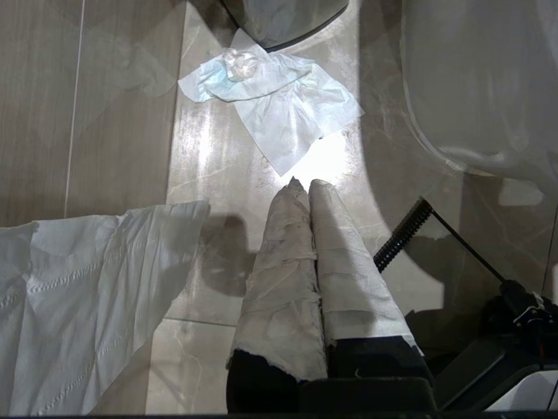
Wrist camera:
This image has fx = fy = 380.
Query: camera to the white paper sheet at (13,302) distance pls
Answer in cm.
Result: Close to 11.5 centimeters.
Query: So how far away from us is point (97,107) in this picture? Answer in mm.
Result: That's 346 millimeters.
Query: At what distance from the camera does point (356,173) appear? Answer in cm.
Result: Roughly 59.8 centimeters from the viewpoint.
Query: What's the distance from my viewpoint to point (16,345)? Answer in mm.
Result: The depth is 120 millimeters.
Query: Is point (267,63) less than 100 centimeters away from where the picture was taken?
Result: yes
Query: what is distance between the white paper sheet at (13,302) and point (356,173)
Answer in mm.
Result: I'd say 532 millimeters.
